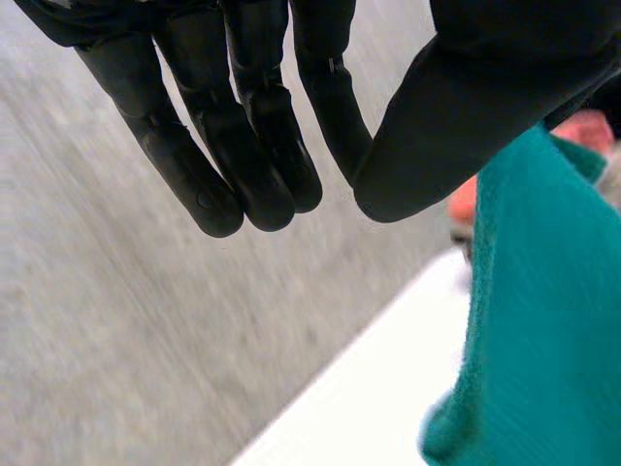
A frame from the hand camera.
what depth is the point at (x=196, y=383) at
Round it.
Measured from the camera, the point at (x=196, y=383) is 62 cm away.

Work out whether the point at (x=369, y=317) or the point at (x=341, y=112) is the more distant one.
For the point at (x=369, y=317) versus the point at (x=341, y=112), the deeper object is the point at (x=369, y=317).

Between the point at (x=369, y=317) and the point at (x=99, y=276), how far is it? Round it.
The distance from the point at (x=99, y=276) to the point at (x=369, y=317) is 52 cm.

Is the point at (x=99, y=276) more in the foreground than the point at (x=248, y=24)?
no

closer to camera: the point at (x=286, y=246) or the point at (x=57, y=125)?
Depth-wise, of the point at (x=286, y=246) and the point at (x=57, y=125), the nearer is the point at (x=57, y=125).

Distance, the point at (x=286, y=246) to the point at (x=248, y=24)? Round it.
distance from the point at (x=286, y=246) to the point at (x=248, y=24) is roughly 63 cm

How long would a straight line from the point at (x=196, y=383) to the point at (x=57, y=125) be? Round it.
The point at (x=196, y=383) and the point at (x=57, y=125) are 46 cm apart.

